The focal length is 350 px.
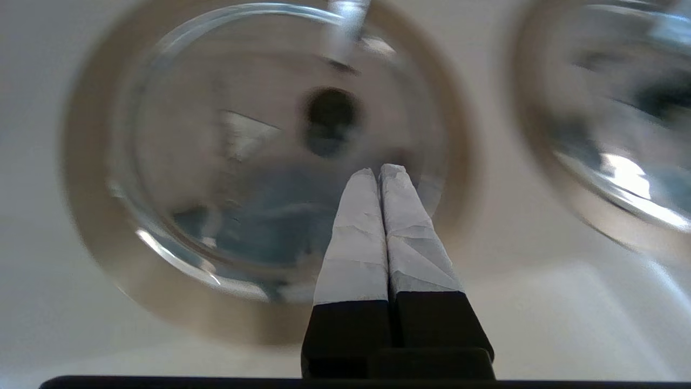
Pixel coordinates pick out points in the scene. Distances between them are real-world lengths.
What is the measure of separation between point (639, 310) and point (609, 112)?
17.9 centimetres

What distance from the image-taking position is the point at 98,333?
21.4 centimetres

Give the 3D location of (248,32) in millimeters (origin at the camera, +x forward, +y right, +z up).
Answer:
(298, -84, 143)

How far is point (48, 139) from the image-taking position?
24.5cm

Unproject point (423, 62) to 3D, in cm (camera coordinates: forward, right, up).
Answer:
(31.7, 7.0, 12.4)

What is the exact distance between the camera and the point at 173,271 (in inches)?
8.92

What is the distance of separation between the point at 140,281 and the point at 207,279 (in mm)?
43

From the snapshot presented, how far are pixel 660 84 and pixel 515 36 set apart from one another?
0.491 feet

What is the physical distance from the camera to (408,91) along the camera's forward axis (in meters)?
0.30

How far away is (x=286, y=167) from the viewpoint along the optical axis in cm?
26.5

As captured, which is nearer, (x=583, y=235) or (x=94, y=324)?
(x=94, y=324)

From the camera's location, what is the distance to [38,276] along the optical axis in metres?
0.22

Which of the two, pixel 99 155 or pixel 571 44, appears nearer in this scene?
pixel 99 155

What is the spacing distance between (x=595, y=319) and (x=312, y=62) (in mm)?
309

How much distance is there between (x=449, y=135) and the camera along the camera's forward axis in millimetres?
297

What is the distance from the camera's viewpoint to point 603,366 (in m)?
0.26

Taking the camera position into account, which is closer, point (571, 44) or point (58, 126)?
point (58, 126)

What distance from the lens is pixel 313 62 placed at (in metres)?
0.30

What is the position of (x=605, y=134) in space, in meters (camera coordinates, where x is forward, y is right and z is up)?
(0.321, 0.240, 0.061)

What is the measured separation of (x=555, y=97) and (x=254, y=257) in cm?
30.5

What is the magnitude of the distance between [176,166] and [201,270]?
0.262 feet
